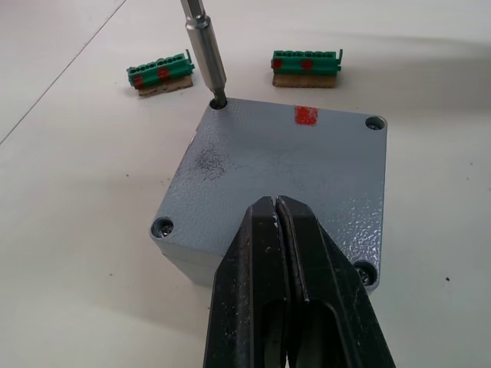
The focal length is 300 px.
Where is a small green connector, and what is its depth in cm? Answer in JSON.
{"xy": [154, 73], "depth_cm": 21.6}
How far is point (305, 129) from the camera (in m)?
0.12
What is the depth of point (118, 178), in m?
0.18
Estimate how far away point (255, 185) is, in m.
0.11
